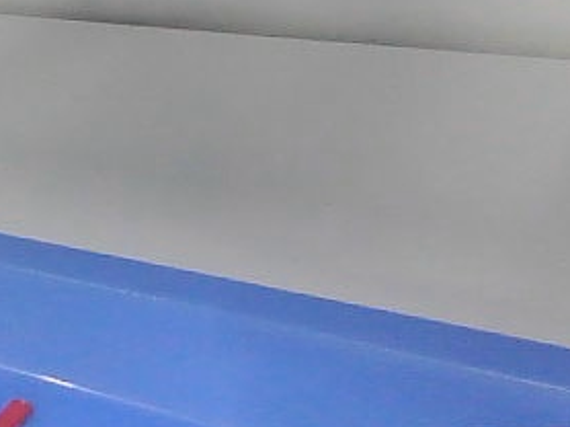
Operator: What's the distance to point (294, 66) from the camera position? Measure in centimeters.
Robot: approx. 40.3 centimeters
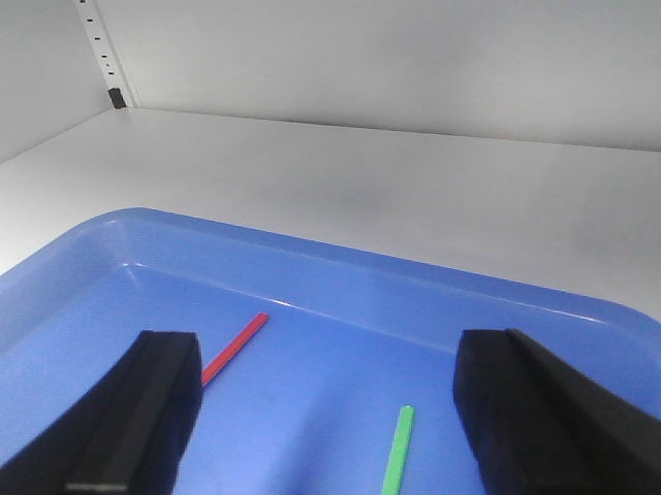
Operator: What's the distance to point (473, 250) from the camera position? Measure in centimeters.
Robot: approx. 28.1 centimeters
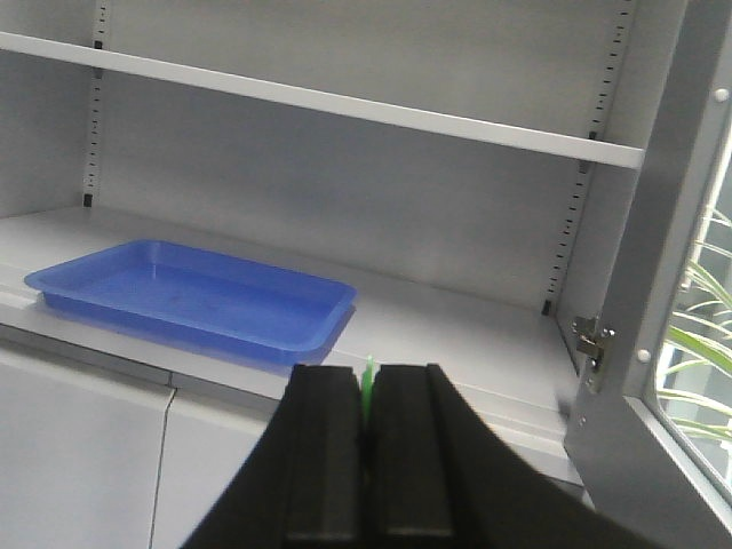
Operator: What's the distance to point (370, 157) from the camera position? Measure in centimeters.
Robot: approx. 93.3 centimeters
